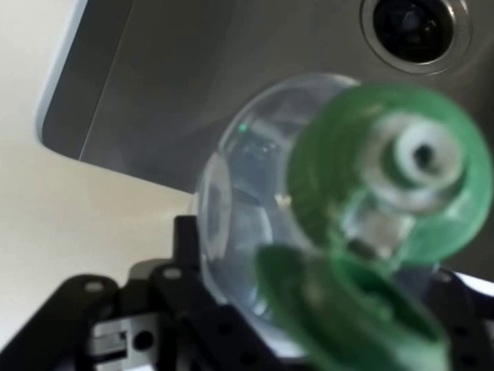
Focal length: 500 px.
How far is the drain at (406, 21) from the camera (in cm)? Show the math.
Real span ~ 11.8 cm
Edges: (361, 21), (469, 21)
Span in the image = 469 - 361 = 108 px
Depth = focal length * real span / span in the image = 500 * 11.8 / 108 = 54.6 cm
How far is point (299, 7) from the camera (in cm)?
51.9
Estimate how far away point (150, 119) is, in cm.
48.4
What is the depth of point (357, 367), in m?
0.095
